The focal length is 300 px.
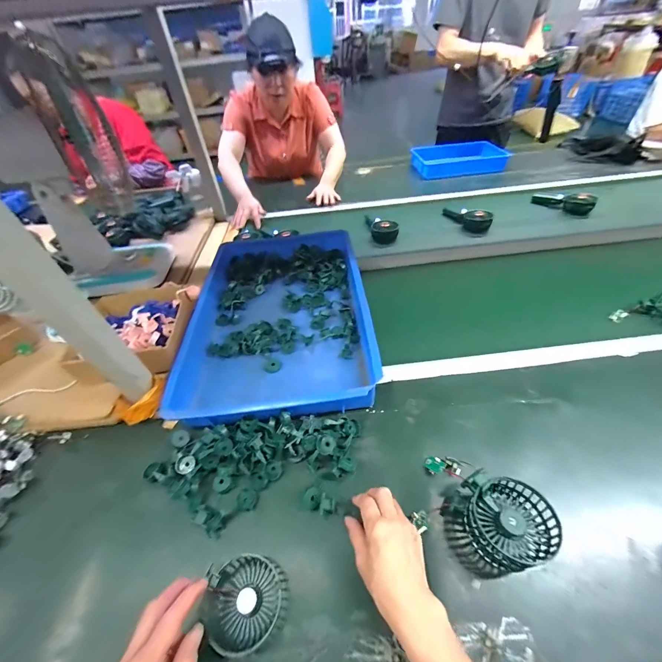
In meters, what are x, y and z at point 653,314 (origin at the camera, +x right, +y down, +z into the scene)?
(0.688, -0.035, 0.631)

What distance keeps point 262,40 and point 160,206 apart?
0.66 meters

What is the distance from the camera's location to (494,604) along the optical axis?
354mm

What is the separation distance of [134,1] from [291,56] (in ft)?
1.55

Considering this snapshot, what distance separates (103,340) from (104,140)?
0.45 metres

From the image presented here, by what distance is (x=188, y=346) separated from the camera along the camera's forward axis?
0.58m

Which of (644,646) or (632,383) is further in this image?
(632,383)

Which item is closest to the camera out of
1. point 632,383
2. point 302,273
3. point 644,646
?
point 644,646

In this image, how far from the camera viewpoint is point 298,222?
1093 millimetres

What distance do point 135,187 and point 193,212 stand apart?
57.2cm

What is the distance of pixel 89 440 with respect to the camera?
536 millimetres

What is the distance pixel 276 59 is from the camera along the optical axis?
3.145ft

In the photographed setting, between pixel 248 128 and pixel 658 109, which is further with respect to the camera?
pixel 658 109

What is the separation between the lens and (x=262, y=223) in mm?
1061

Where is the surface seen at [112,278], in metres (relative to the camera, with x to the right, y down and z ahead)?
(-0.572, -0.137, 0.775)

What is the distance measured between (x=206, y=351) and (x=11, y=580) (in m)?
0.42

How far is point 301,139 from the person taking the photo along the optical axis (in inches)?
48.45

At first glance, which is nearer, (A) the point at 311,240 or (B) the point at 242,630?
(B) the point at 242,630

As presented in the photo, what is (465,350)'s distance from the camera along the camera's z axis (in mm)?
665

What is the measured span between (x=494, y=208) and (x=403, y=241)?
34.5 cm

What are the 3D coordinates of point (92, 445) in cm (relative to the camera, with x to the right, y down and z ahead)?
(-42.7, 20.4, 53.0)

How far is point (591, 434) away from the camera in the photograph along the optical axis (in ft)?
1.60

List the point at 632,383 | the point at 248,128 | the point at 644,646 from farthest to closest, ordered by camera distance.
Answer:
the point at 248,128 > the point at 632,383 > the point at 644,646
